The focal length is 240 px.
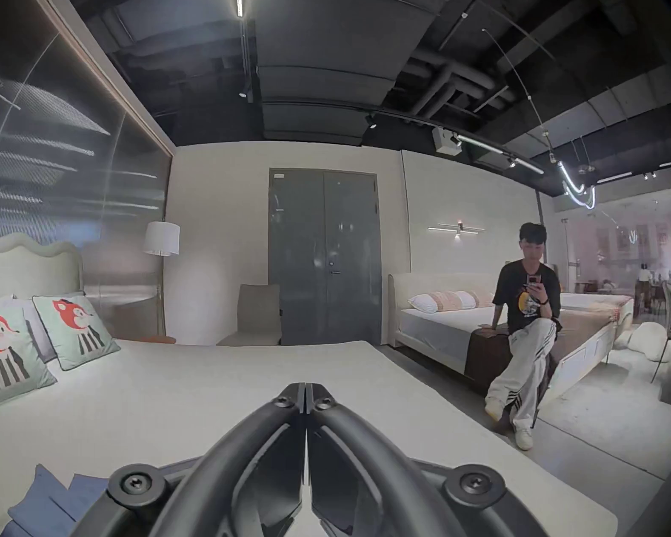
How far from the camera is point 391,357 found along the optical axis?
8.488 ft

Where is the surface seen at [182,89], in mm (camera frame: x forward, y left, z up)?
(2465, 2169, 2729)

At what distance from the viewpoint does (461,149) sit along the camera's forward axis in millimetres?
3413

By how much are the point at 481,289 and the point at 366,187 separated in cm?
213.1

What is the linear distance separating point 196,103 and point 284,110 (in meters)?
1.70

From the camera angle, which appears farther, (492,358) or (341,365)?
(492,358)

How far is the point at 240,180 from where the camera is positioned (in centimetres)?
279.6

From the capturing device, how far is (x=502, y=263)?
364.0cm

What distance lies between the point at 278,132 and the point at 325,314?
2.42 m

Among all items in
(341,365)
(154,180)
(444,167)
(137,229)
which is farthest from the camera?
(444,167)

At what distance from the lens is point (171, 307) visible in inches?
97.73

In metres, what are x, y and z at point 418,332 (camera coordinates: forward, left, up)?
(2.411, -0.885, -0.662)

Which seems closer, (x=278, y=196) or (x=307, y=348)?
(x=307, y=348)

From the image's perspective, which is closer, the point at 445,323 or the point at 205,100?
the point at 445,323

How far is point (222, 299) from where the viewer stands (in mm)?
2657

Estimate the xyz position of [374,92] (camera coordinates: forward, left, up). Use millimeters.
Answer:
(2091, -447, 1823)

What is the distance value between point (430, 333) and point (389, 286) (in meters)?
1.02

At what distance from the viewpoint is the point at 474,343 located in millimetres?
1563

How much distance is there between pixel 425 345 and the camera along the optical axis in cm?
224.3

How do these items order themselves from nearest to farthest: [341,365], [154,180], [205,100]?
[341,365] → [154,180] → [205,100]

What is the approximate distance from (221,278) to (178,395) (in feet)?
7.42

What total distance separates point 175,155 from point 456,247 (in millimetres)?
4272

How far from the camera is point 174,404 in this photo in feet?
1.77
